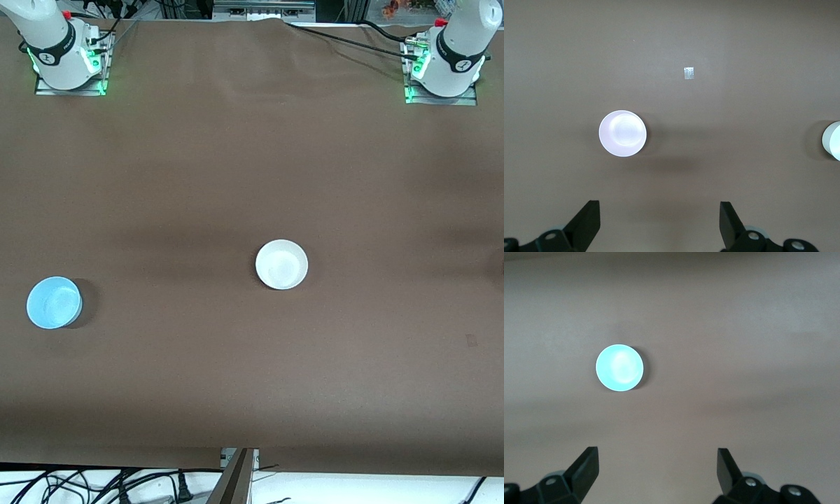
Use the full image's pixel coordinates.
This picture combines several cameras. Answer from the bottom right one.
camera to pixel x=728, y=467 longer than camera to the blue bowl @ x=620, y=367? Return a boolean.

false

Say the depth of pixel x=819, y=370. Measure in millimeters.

roughly 566 mm

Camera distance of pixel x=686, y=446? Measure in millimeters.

roughly 592 mm

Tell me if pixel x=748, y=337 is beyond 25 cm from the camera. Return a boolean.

true

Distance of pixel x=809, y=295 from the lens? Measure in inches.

roughly 21.1 in

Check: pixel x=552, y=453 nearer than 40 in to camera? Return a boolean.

true

